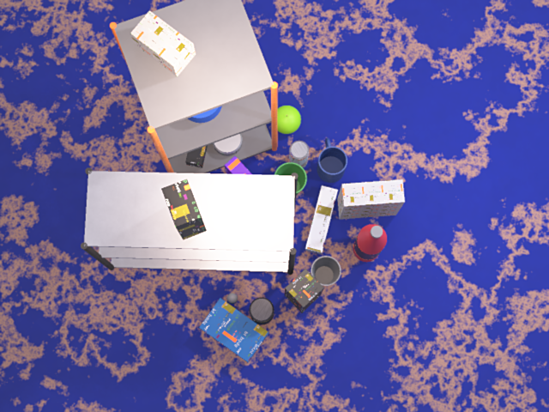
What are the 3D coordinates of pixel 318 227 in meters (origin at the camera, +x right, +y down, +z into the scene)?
(0.123, 0.059, 2.838)

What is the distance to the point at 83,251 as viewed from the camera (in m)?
2.863

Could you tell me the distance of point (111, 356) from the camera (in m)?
2.809

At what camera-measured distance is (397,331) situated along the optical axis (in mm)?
2821

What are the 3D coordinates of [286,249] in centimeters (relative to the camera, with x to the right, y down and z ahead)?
(3.0, 10.4, 244.3)

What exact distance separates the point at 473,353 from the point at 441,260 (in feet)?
0.886

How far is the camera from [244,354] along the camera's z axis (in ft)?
9.012

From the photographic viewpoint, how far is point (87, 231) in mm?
2452

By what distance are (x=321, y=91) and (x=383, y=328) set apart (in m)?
0.702

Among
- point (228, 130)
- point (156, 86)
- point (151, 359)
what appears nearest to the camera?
point (156, 86)

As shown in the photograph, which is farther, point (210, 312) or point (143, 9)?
point (143, 9)

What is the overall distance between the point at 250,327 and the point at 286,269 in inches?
7.80

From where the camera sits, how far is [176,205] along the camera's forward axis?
89.38 inches

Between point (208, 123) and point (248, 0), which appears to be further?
point (248, 0)

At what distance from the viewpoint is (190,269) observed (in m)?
2.853

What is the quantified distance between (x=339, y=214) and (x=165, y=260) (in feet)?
1.650

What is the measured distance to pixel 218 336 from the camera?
2.756 meters
